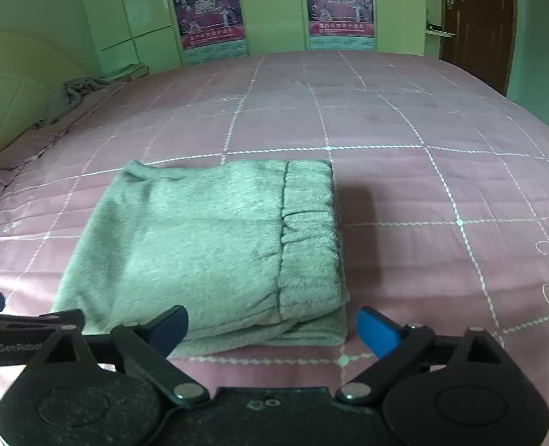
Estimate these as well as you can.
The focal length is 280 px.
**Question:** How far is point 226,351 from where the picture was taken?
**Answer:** About 20 cm.

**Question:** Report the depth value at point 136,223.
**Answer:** It's 28 cm away.

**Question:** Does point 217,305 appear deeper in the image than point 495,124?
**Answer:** No

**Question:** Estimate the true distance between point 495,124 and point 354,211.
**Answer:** Looks like 45 cm.

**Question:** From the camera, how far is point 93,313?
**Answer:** 21 cm from the camera.

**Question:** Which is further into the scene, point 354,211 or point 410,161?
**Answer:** That would be point 410,161.

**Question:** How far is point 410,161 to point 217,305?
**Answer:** roughly 33 cm

